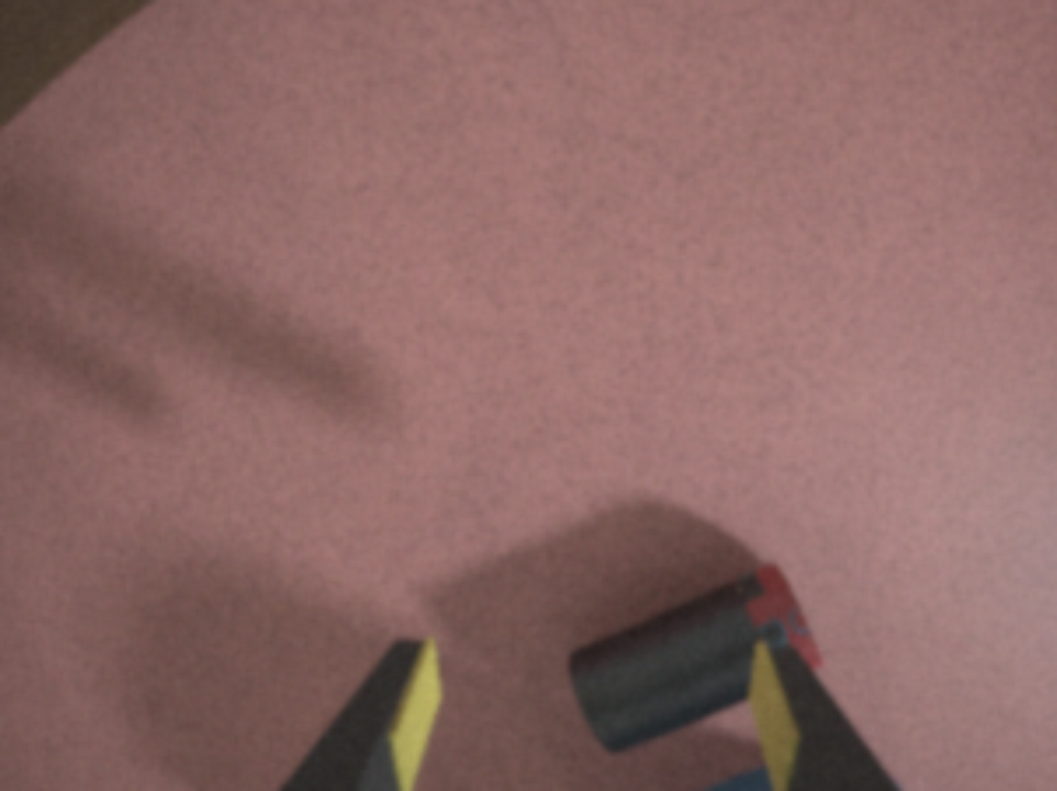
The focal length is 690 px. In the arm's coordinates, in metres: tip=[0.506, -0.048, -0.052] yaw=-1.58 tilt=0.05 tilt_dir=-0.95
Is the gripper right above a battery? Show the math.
Battery: at (687, 659)
Spot straight below the gripper: (588, 552)
Error right in the picture ≈ 0.020 m
Error up in the picture ≈ -0.014 m
Picture right, in the arm's axes = (cos(yaw), sin(yaw)) = (cos(-1.58), sin(-1.58)) = (-0.009, -1.000)
Picture up, in the arm's axes = (-sin(yaw), cos(yaw)) = (1.000, -0.009)
Move = error right × picture right + error up × picture up = 0.020 × (-0.009, -1.000) + (-0.014) × (1.000, -0.009) = (-0.014, -0.020) m
Target = tip + move = (0.506, -0.048) + (-0.014, -0.020) = (0.492, -0.068) m
Length of the move = √((-0.014)² + (-0.020)²) = 0.024 m
Lined up (within 0.02 m)? 0.024 ≥ 0.02, so no
